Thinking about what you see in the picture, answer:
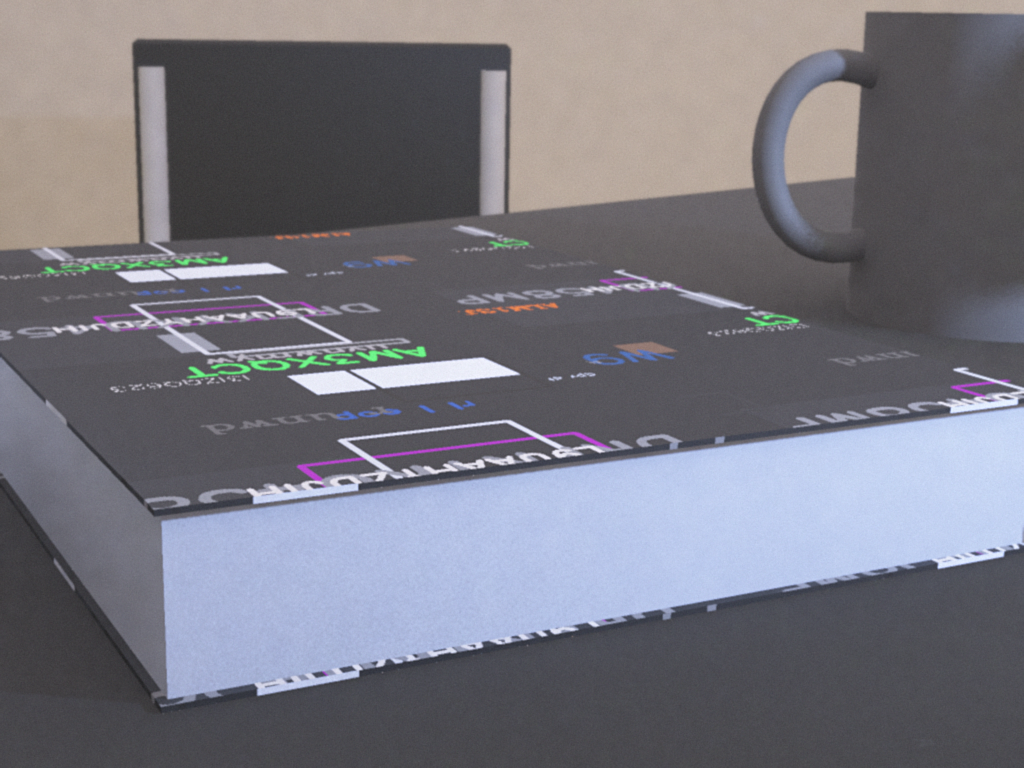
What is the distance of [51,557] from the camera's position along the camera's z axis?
0.916ft

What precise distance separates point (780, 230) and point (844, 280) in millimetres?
91

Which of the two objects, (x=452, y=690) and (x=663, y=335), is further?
(x=663, y=335)

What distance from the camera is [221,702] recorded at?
0.223 metres

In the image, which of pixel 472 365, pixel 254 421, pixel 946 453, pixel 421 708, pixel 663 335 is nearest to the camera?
pixel 421 708

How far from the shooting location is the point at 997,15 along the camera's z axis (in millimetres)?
459

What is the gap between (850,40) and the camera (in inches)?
127.23

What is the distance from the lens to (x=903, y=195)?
0.486m

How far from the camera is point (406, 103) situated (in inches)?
71.69

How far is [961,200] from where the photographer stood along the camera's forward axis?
47.4 centimetres

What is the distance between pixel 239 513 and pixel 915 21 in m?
0.323

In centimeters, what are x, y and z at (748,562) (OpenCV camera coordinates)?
(3.9, 2.9, 26.4)

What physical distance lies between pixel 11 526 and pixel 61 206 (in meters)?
2.921

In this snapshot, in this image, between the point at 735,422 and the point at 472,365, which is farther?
the point at 472,365

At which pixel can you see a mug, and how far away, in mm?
[919, 172], 481 mm

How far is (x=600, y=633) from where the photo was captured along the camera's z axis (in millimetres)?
250

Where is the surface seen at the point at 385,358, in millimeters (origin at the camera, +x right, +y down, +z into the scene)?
(-24, -5, 306)

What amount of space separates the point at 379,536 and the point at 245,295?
0.150 meters
